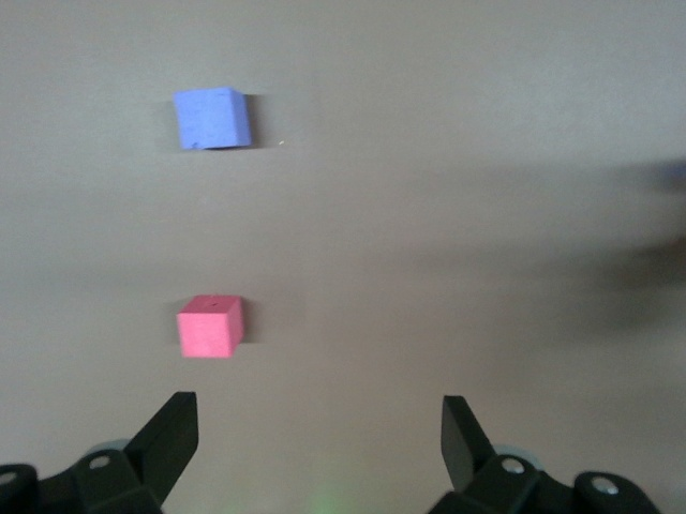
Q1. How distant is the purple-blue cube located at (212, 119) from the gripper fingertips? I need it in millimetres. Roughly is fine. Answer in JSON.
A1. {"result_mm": 367}

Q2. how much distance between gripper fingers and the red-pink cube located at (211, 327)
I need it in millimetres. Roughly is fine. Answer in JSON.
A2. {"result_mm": 370}

